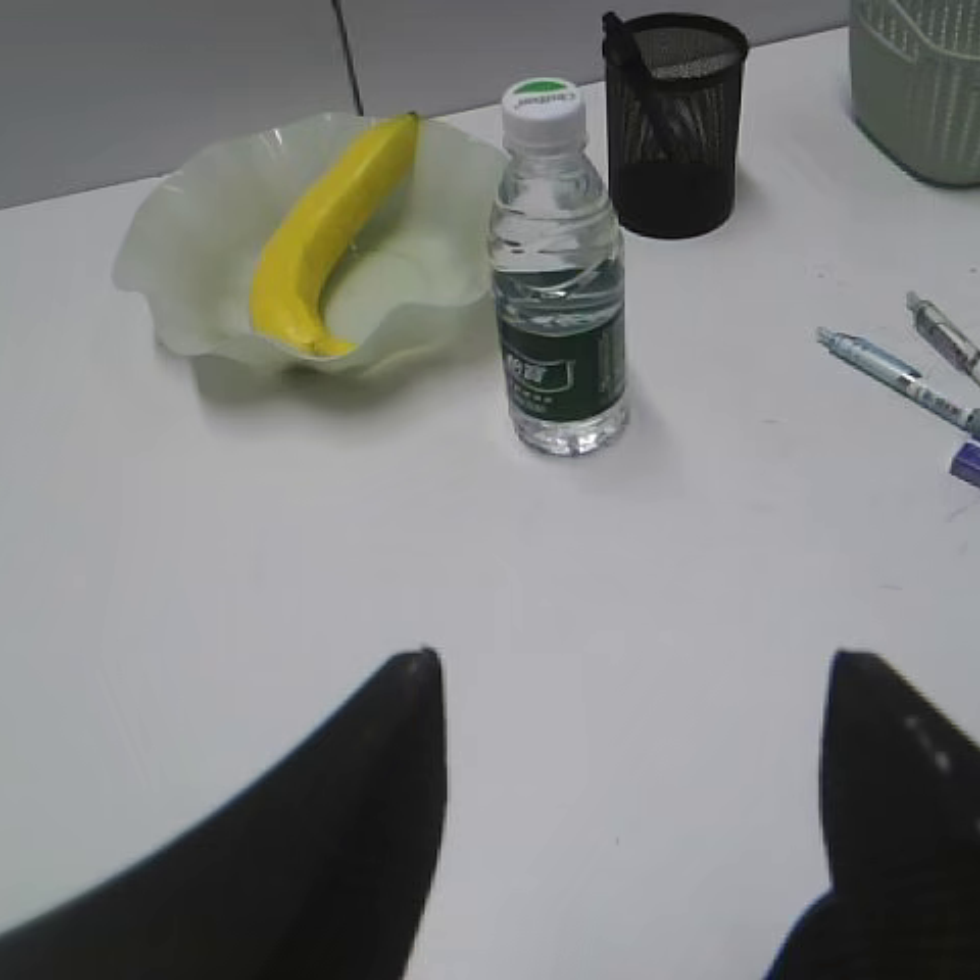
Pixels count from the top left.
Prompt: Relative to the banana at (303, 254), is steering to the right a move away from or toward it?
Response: away from

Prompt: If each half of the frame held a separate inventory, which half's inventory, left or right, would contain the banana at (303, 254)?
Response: left

